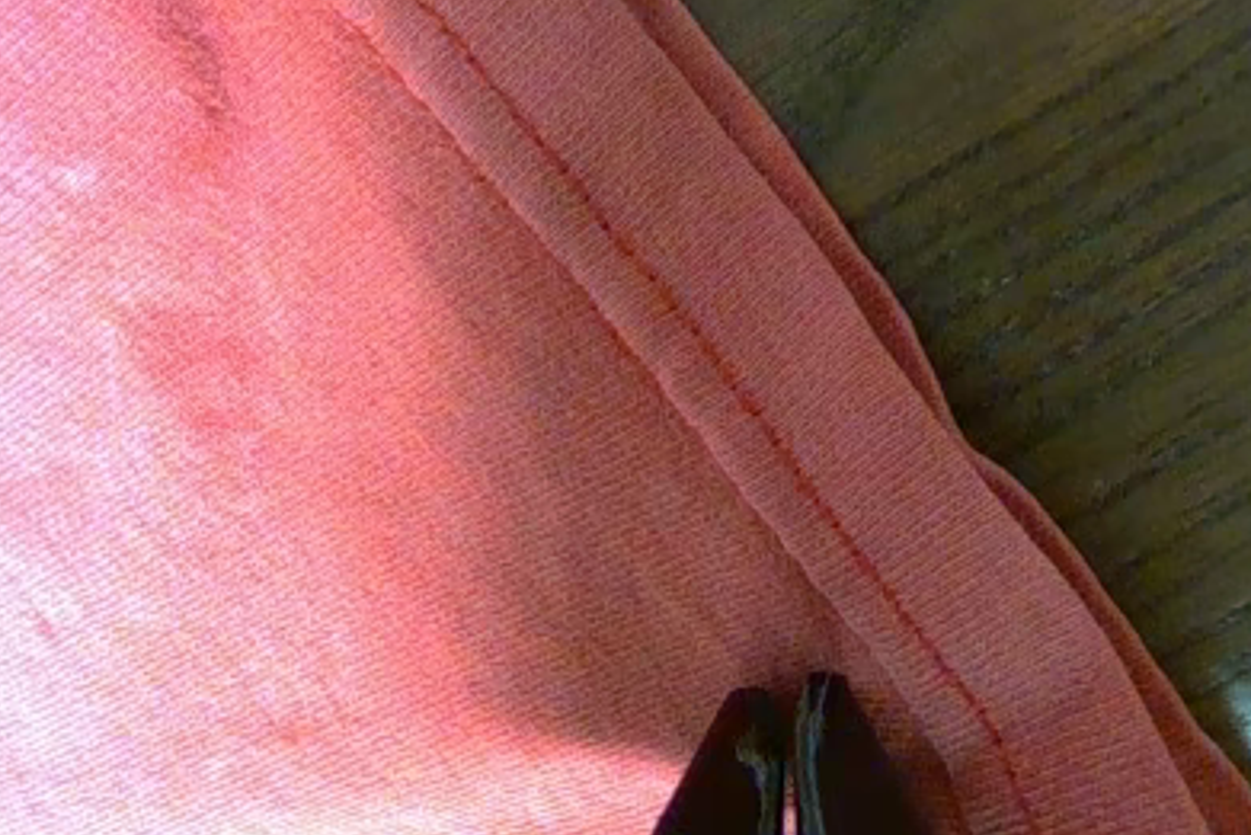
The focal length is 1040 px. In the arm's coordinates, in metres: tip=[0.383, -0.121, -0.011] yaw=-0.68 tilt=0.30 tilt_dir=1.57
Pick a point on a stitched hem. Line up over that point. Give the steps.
Stitched hem: at (827, 535)
Where the gripper would land: (782, 767)
Gap right in the image ≈ 0.004 m
Gap up in the image ≈ 0.024 m
Image right, in the arm's axes = (cos(yaw), sin(yaw)) = (cos(-0.68), sin(-0.68)) = (0.778, -0.629)
Image up, in the arm's axes = (-sin(yaw), cos(yaw)) = (0.629, 0.778)
Move = gap right × image right + gap up × image up = 0.004 × (0.778, -0.629) + 0.024 × (0.629, 0.778) = (0.018, 0.016) m
New position = tip + move = (0.383, -0.121) + (0.018, 0.016) = (0.401, -0.105) m
Length of the move = √(0.018² + 0.016²) = 0.024 m
Lined up already (within 0.02 m)? 0.024 ≥ 0.02, so no
